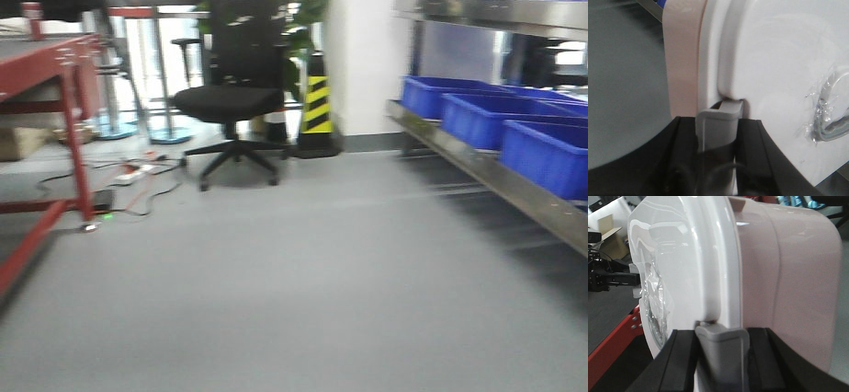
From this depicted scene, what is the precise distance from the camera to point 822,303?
153 millimetres

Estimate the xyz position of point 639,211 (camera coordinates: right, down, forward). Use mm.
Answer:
(-88, -83, 226)

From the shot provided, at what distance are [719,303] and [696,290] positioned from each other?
0.02 meters

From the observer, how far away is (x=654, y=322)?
271 mm

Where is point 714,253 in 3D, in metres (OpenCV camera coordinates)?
(-0.002, -0.018, 0.106)

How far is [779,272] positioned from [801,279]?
19 mm

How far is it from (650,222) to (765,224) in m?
0.12

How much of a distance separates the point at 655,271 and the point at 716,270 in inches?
5.08

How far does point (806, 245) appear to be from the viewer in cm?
13.7

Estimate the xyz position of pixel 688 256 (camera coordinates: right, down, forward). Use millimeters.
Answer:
(-18, -18, 124)

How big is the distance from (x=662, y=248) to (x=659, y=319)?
0.303ft

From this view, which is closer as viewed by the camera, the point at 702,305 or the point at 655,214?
the point at 702,305

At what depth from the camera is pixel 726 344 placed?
93 millimetres

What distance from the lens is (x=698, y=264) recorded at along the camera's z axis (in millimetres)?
108

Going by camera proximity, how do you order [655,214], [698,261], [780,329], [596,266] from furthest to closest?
[596,266] > [655,214] > [780,329] > [698,261]

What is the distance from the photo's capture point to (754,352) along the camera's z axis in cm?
8.8

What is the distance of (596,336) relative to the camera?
0.81 metres

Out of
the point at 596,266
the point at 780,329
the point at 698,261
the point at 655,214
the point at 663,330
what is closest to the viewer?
the point at 698,261

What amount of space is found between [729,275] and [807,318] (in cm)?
8.2

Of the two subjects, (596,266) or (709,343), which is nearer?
(709,343)

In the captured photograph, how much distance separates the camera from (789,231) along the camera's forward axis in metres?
0.13

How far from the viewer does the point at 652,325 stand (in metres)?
0.28

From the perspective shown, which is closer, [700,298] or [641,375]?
[641,375]
